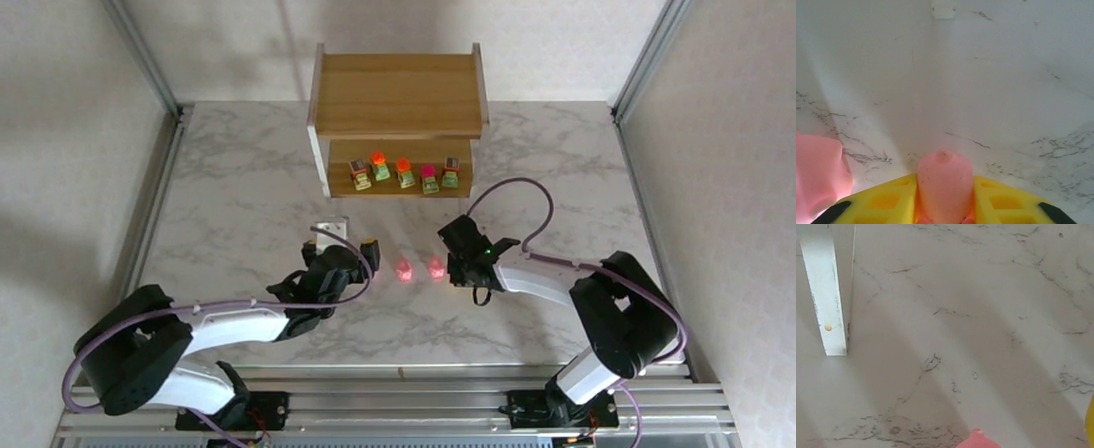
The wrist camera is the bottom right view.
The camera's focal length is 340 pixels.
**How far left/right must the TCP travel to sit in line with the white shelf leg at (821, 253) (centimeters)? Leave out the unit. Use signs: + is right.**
-4.3

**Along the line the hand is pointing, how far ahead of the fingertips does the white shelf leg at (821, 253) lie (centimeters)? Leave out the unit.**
4.8

